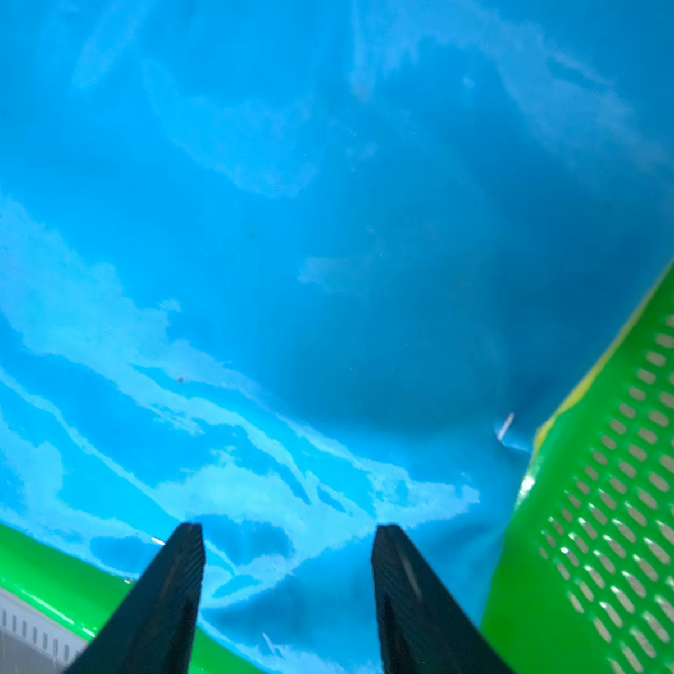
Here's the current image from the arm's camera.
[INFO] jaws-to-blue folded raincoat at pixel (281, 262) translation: 0.1 in left / 2.1 in up / 2.2 in forward
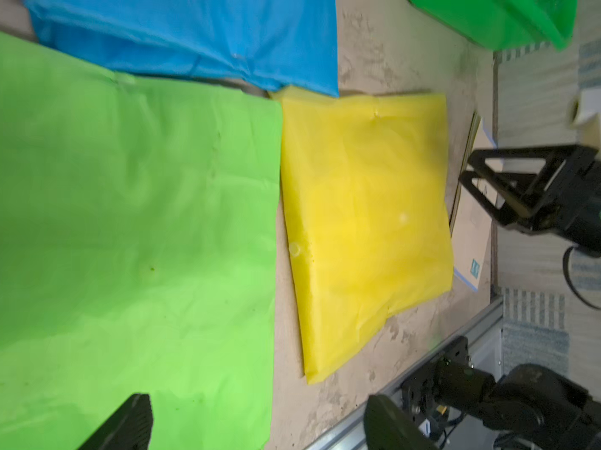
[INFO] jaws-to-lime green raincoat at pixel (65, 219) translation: 4.0 in left / 1.4 in up / 2.8 in forward
